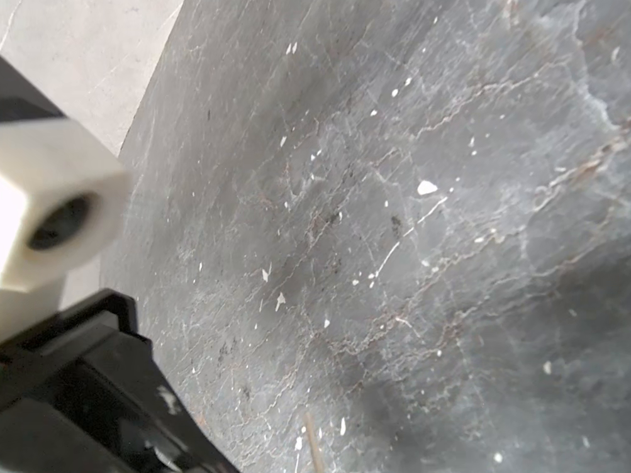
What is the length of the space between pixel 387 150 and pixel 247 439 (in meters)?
0.178

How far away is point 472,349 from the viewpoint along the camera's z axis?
134mm

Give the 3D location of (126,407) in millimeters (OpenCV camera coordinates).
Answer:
(-61, 52, 135)

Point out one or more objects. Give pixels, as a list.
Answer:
- key (317,453)

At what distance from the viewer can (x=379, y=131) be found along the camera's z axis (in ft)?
0.626

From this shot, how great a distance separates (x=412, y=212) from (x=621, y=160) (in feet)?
0.237

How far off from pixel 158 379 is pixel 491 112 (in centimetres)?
14.2

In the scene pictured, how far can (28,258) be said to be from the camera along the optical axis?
0.103 m

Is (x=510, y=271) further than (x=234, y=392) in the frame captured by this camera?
No

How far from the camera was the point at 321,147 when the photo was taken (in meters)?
0.227

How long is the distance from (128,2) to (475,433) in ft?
1.868

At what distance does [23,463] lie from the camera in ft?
0.359

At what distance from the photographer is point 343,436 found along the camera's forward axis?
178 mm

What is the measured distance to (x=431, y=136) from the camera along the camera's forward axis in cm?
16.5

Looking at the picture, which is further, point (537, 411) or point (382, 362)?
point (382, 362)

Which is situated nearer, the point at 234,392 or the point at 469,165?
the point at 469,165

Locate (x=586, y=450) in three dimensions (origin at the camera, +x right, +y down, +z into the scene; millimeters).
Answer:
(71, 52, 101)

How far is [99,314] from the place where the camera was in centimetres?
16.9
